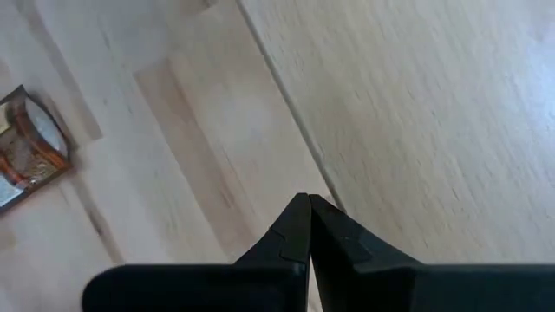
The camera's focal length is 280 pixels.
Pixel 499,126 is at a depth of twenty-four centimetres.
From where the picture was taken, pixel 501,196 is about twenty-four centimetres away.
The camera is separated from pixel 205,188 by twenty-three centimetres.
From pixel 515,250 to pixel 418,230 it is nine centimetres.
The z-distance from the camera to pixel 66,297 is twenty-three centimetres.
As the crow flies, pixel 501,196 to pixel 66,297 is thirty-eight centimetres.
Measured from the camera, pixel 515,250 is twenty-four centimetres away.
